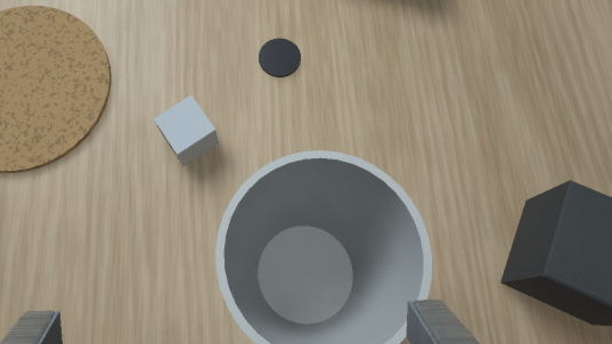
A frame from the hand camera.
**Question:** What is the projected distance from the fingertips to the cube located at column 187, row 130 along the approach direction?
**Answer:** roughly 0.145 m

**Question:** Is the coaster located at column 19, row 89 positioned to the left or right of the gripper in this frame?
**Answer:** left

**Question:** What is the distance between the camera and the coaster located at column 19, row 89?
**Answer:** roughly 0.318 m

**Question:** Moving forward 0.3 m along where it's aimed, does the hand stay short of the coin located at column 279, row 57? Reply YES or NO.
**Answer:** NO

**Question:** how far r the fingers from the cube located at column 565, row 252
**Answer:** roughly 0.167 m

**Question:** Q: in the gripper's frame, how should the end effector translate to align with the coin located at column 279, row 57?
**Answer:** 0.028 m to the right and 0.056 m up

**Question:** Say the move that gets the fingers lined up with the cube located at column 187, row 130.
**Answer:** 0.023 m to the left and 0.022 m up

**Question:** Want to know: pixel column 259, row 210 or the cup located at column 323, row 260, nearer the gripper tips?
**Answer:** pixel column 259, row 210

